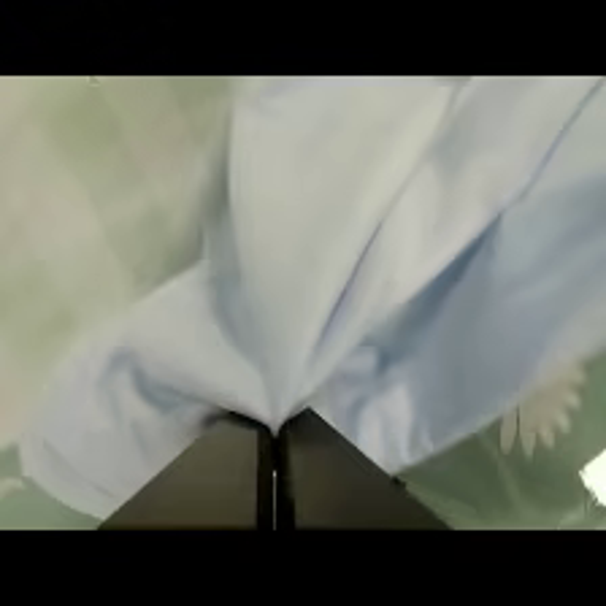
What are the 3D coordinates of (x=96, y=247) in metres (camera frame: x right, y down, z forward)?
(-0.112, -0.040, 0.390)

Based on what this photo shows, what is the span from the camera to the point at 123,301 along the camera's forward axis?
39.6 cm

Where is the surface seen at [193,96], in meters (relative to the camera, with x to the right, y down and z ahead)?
(-0.055, -0.136, 0.405)

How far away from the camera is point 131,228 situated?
1.302ft

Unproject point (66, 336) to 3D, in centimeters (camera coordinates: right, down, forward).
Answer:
(-12.8, 1.4, 38.5)

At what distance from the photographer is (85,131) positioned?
0.383m

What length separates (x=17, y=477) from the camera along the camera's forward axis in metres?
0.368

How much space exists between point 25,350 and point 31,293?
0.033 metres

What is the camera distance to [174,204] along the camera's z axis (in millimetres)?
405

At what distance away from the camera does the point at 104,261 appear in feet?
1.286

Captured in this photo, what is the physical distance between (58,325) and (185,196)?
0.363ft

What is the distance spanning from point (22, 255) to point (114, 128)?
0.093 m

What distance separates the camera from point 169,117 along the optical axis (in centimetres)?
40.1

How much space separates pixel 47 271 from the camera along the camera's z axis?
38.1 cm

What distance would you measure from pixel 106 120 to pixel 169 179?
5.0cm

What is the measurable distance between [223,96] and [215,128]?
21mm

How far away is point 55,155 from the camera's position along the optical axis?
379mm
